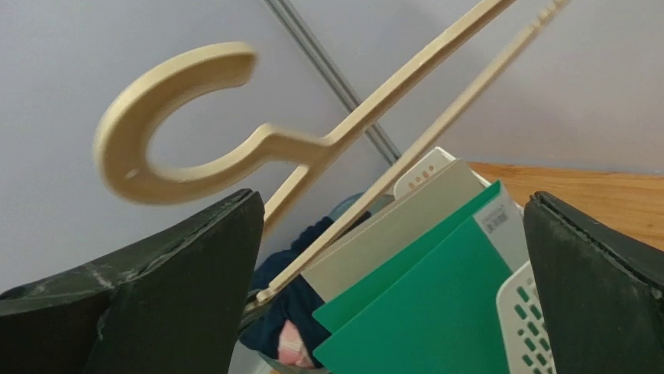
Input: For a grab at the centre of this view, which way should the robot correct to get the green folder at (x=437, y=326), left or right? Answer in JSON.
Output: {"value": "right"}
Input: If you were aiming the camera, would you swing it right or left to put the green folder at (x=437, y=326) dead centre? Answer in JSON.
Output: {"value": "right"}
